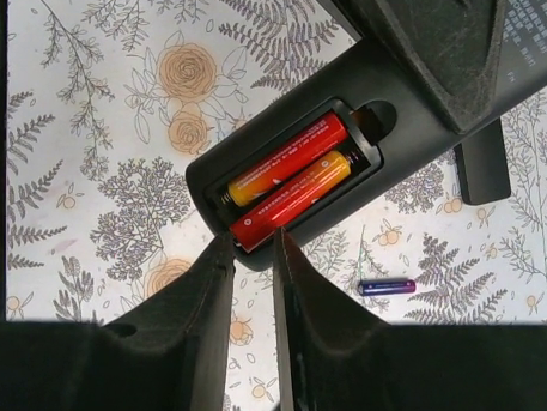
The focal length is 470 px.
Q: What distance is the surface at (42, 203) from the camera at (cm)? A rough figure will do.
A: 30 cm
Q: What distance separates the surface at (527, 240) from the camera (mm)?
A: 391 mm
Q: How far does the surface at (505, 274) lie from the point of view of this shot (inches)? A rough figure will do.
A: 15 in
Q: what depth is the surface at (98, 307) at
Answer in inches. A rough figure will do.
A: 12 in
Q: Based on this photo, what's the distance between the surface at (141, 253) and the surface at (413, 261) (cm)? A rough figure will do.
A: 20 cm
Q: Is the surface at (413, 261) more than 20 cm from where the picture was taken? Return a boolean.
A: true
